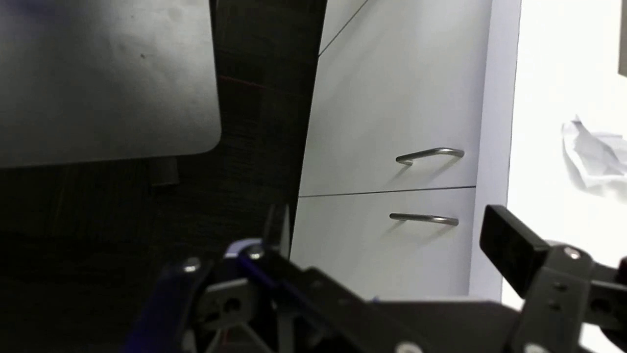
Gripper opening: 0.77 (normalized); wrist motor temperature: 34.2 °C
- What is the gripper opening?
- 0.77 (normalized)
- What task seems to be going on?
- The robot may be approaching the white cabinet fronts, perhaps to open one, but the exact task isn't clear.
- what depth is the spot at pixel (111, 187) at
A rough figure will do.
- From the viewpoint of this photo, the spot at pixel (111, 187) is 43 inches away.
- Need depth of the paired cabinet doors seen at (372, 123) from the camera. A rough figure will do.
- The range from the camera to the paired cabinet doors seen at (372, 123) is 27 inches.
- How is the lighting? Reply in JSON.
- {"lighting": "uneven", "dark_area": "floor at left", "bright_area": "white surface at right"}
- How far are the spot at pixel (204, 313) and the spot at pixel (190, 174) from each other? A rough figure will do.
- The vector from the spot at pixel (204, 313) to the spot at pixel (190, 174) has a length of 44 inches.
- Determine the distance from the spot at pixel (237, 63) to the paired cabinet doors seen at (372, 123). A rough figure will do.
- As the crow flies, the spot at pixel (237, 63) to the paired cabinet doors seen at (372, 123) is 29 inches.
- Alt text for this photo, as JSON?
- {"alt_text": "White cabinet fronts with metal handles beside a dark floor, seen past a black gripper"}
